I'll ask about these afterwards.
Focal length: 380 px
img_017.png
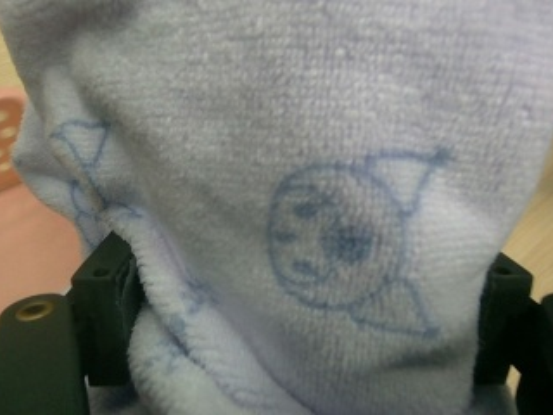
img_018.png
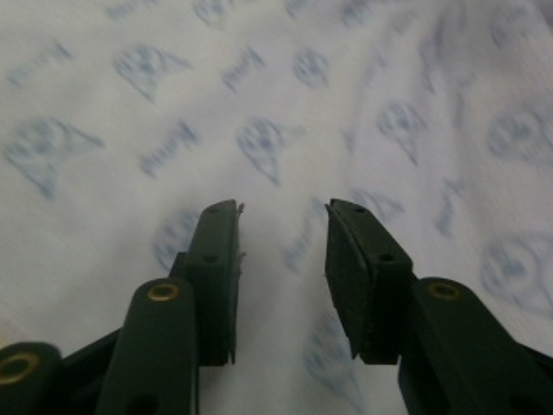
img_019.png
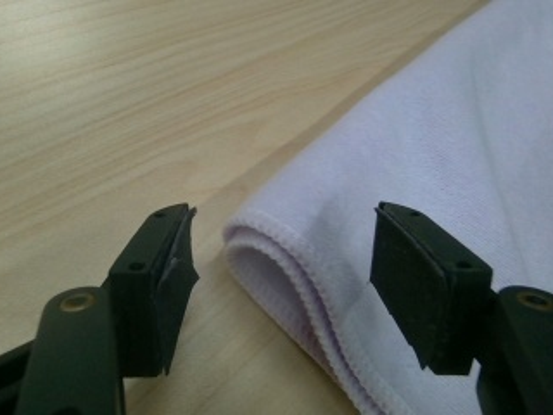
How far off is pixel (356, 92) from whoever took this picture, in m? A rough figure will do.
0.20
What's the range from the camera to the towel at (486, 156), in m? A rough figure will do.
0.20
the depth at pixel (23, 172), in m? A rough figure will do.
0.12
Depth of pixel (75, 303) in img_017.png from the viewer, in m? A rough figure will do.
0.07
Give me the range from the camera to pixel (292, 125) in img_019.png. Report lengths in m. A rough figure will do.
0.17
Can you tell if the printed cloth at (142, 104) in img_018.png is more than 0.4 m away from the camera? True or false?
False.
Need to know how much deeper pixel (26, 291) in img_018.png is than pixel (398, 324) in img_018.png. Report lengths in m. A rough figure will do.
0.03
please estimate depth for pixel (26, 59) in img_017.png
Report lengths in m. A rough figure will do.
0.07
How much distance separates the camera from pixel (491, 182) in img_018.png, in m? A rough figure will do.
0.19
